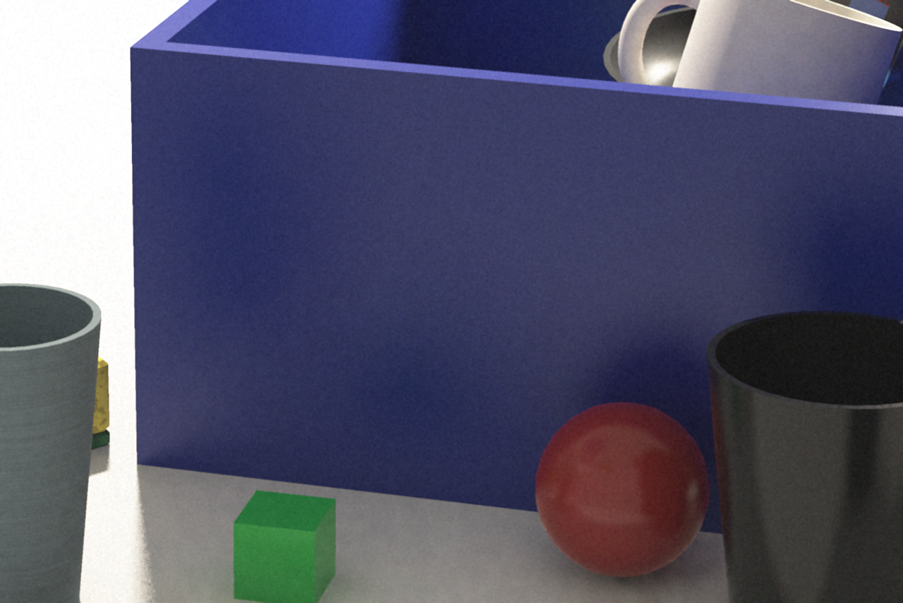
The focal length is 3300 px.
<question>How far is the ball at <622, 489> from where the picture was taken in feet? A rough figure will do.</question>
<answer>4 feet</answer>
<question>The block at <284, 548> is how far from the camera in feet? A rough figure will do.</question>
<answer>4 feet</answer>
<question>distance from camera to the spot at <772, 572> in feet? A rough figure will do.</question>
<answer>4 feet</answer>
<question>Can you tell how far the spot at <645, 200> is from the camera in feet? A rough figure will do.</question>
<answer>4 feet</answer>
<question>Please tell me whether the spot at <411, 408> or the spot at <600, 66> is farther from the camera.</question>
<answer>the spot at <600, 66></answer>
